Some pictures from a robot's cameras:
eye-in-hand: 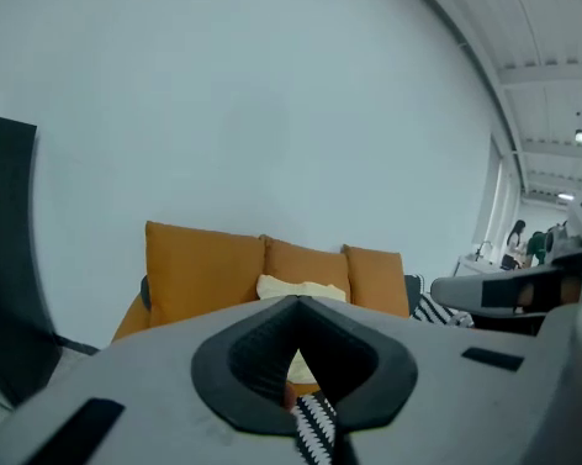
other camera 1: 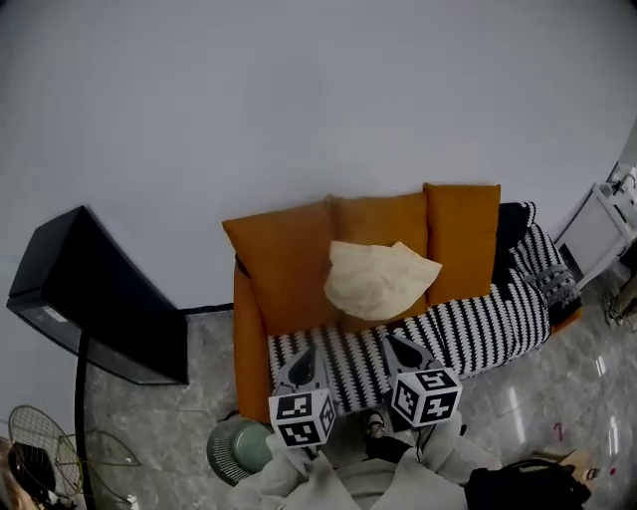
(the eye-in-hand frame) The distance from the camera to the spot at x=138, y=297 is 538 mm.
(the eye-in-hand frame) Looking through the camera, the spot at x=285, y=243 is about 668 mm away.
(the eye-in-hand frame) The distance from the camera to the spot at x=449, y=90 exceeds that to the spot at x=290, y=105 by 285 mm.
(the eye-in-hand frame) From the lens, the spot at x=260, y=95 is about 529 mm away.
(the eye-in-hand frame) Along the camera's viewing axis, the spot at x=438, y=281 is 144 mm out.
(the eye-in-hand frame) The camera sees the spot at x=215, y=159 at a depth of 552 mm.
